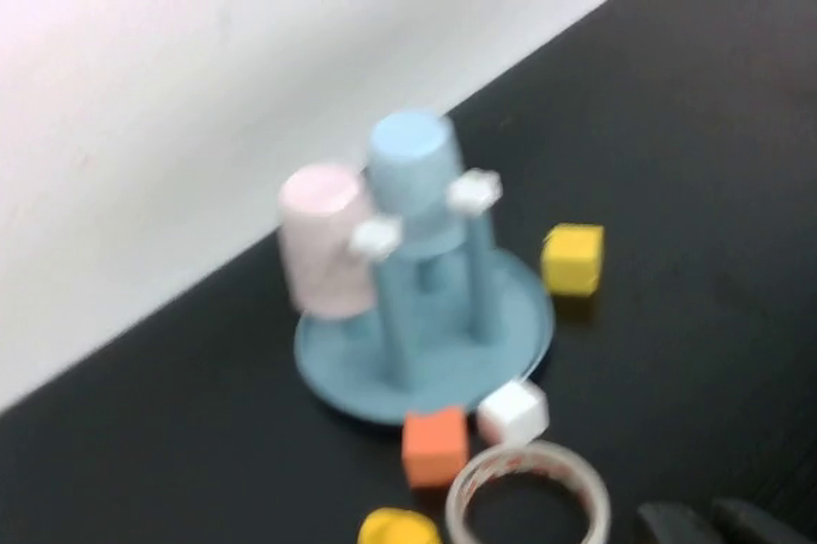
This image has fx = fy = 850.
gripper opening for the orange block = 3.9 cm
